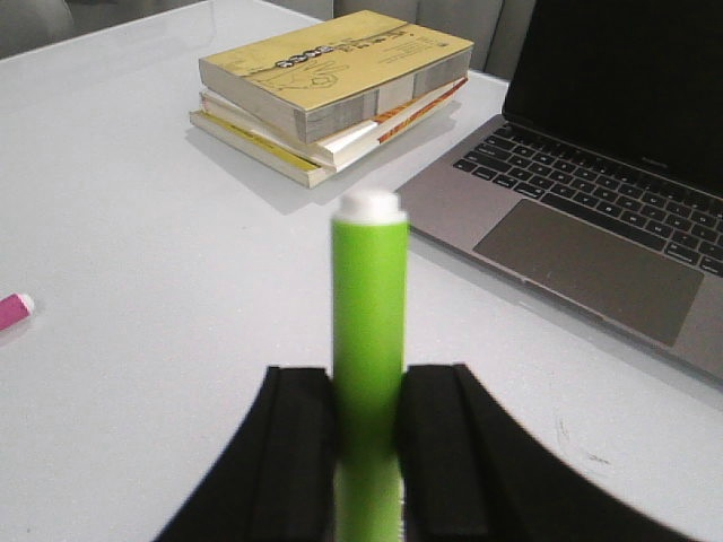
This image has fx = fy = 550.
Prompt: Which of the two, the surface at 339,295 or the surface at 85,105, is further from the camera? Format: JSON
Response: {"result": "surface at 85,105"}

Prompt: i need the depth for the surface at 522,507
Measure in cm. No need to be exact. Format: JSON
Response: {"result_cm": 7}

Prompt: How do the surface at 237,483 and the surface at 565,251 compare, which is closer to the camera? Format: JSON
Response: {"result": "surface at 237,483"}

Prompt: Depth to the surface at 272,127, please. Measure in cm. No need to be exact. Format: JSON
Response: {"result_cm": 46}

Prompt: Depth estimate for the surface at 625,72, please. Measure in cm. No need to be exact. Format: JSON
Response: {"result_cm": 48}

